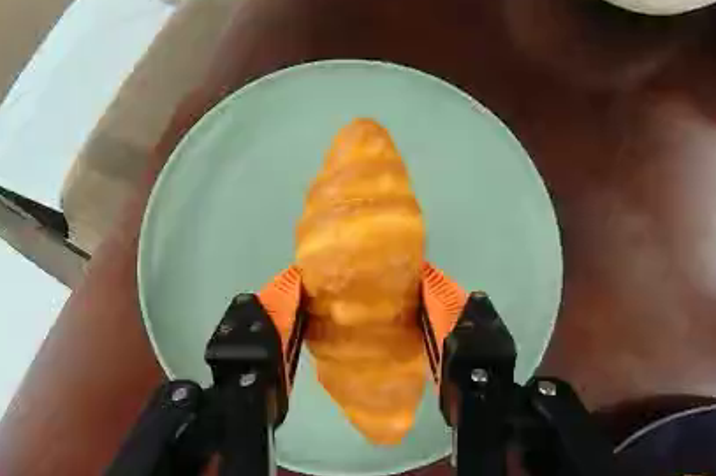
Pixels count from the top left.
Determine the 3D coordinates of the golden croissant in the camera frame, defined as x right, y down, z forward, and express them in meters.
[0.000, 0.007, 0.169]
